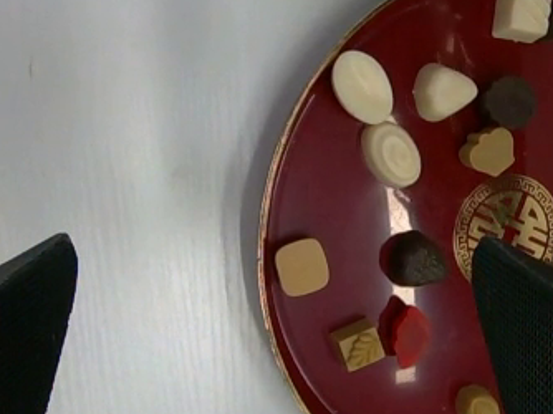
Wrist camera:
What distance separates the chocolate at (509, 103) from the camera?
Close to 34.2 centimeters.
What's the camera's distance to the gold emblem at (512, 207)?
Its depth is about 36.7 centimeters.
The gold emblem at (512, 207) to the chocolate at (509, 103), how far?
Just about 6.2 centimeters.
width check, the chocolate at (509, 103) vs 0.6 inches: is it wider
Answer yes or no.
yes
